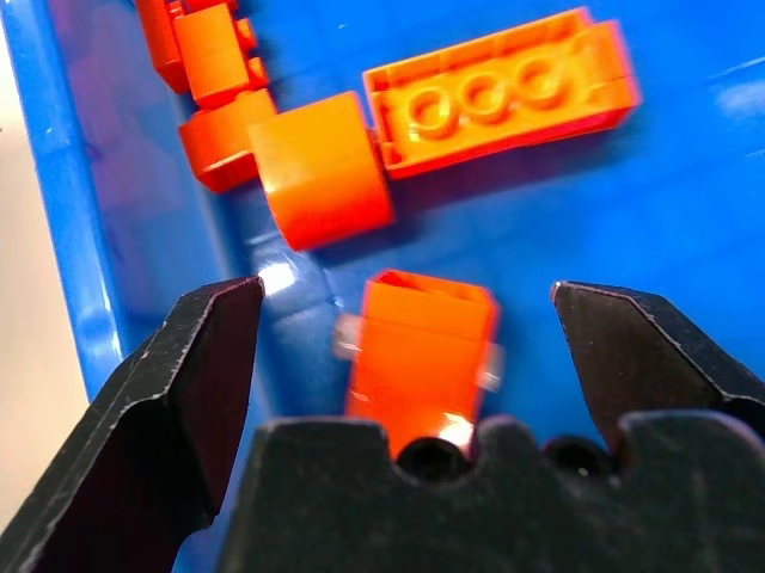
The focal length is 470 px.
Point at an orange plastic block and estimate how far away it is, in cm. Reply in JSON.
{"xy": [551, 78], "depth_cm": 12.2}
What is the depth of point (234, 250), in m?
0.140
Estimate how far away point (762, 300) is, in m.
0.126
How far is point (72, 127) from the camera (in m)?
0.094
